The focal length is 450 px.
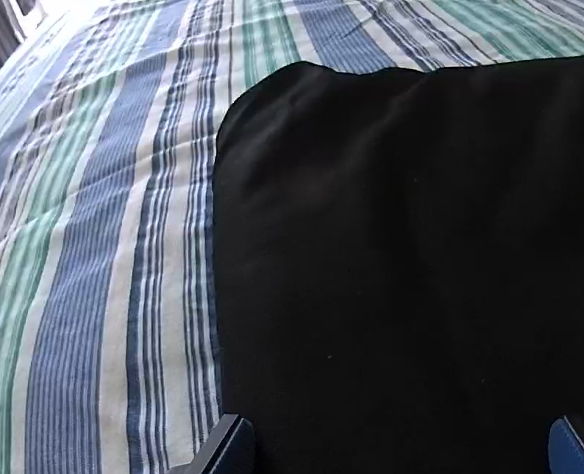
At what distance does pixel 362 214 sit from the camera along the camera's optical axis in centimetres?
15.8

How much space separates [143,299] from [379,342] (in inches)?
5.21

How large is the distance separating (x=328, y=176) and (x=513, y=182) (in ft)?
0.231

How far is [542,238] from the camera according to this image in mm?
133

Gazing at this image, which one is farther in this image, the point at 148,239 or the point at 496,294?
the point at 148,239

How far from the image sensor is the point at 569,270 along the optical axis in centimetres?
12.3

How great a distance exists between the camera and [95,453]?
0.538 ft

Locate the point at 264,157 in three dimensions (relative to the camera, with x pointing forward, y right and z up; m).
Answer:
(0.199, -0.013, 0.035)

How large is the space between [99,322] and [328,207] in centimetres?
13.2

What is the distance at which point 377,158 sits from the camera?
17.3 centimetres

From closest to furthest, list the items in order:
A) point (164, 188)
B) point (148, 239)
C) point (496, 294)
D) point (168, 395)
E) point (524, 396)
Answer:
point (524, 396), point (496, 294), point (168, 395), point (148, 239), point (164, 188)

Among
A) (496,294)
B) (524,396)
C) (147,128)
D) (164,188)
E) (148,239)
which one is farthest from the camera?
(147,128)

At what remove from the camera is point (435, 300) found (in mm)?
132

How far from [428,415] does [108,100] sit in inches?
17.78

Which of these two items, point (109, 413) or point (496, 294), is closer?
point (496, 294)

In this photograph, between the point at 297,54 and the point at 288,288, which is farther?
the point at 297,54

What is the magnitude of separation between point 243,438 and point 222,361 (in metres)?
0.041

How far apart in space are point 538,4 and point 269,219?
0.440 m

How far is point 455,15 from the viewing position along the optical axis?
397 mm

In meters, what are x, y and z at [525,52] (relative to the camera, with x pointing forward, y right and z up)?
(0.318, 0.181, 0.160)

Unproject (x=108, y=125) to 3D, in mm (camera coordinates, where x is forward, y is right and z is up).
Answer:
(396, -176, 107)

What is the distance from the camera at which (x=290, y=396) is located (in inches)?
4.96

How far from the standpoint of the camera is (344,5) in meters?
0.464
